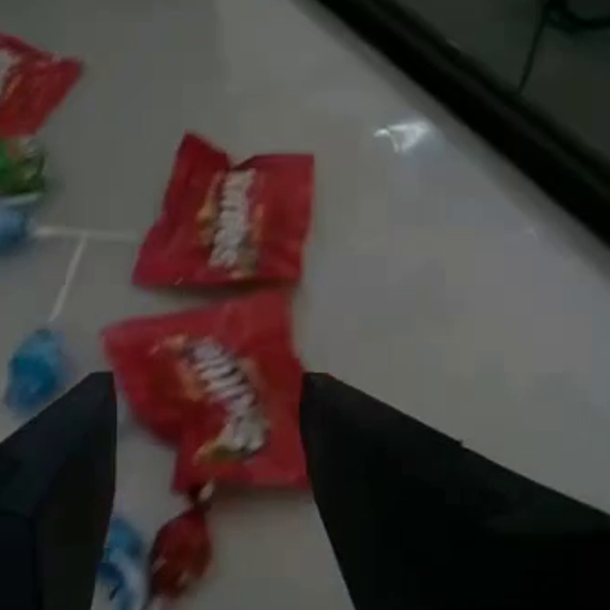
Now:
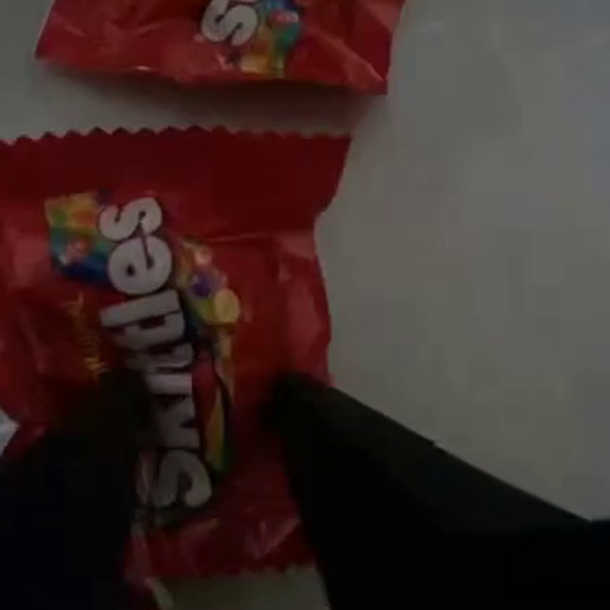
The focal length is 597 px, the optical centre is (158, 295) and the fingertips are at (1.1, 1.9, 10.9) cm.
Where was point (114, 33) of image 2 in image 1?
[171, 268]
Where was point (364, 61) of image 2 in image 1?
[289, 266]
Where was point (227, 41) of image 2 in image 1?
[223, 265]
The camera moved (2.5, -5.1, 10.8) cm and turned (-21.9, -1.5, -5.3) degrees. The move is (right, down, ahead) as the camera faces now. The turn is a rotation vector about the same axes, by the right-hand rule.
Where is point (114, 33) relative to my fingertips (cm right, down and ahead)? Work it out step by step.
Match in image 1: (171, 268)
Lens distortion: small
With the camera's turn undone = (171, 268) rotated by (21.9, 1.5, 5.3) degrees = (203, 26)
Parallax in x = 203 - 114 = 89 px
Pixels from centre = 203 - 158 = 45 px
Depth = (focal length * move right - pixels from centre * move ahead) / parallax = (597 * 2.5 - 45 * 10.8) / 89 = (1492.5 - 486) / 89 = 1006.5 / 89 = 11.3 cm
Right of the camera = (x - centre x) * depth / focal length = (114 - 158) * 11.3 / 597 = -0.8 cm
Down from the camera = (y - centre y) * depth / focal length = (33 - 295) * 11.3 / 597 = -5.0 cm
Offset = (right, down, depth) - fingertips = (-0.8, -5.0, 11.3) - (1.1, 1.9, 10.9) = (-1.9, -6.9, 0.4) cm
Would closing now pinch that exact spot? no
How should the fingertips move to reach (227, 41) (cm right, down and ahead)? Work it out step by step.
Match in image 1: (223, 265)
Lens distortion: small
With the camera's turn undone = (223, 265) rotated by (21.9, 1.5, 5.3) degrees = (260, 27)
Parallax in x = 260 - 227 = 33 px
Pixels from centre = 260 - 158 = 102 px
Depth = (focal length * move right - pixels from centre * move ahead) / parallax = (597 * 2.5 - 102 * 10.8) / 33 = (1492.5 - 1101.6) / 33 = 390.9 / 33 = 11.8 cm
Right of the camera = (x - centre x) * depth / focal length = (227 - 158) * 11.8 / 597 = 1.4 cm
Down from the camera = (y - centre y) * depth / focal length = (41 - 295) * 11.8 / 597 = -5.0 cm
Offset = (right, down, depth) - fingertips = (1.4, -5.0, 11.8) - (1.1, 1.9, 10.9) = (0.3, -6.9, 0.9) cm
Would closing now pinch that exact spot? no
